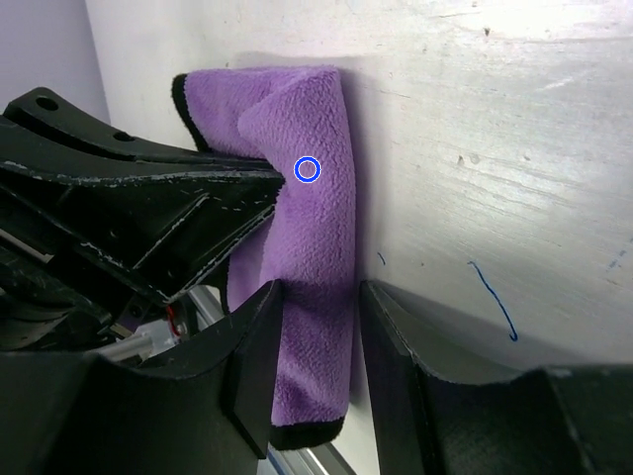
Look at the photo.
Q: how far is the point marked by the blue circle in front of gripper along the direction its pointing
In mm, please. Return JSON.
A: {"result_mm": 22}
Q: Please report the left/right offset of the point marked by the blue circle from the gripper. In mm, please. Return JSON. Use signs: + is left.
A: {"left_mm": 5}
